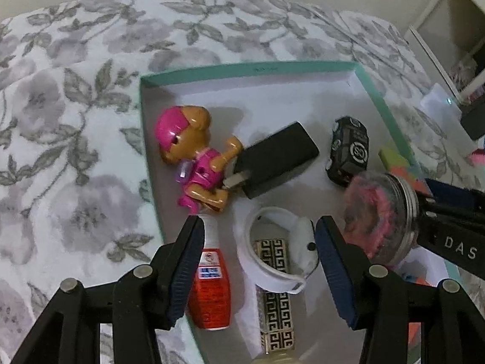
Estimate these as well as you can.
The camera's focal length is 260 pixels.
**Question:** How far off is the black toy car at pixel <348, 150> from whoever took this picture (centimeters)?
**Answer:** 20.7 centimeters

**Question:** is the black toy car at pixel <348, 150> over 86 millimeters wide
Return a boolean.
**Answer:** false

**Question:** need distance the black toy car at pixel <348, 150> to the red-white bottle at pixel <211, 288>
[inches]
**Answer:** 5.8 inches

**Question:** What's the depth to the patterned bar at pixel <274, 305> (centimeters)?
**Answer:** 14.9 centimeters

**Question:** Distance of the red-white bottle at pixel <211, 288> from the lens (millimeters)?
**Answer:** 141 millimeters

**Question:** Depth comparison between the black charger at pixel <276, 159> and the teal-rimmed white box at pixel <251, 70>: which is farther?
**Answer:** the teal-rimmed white box

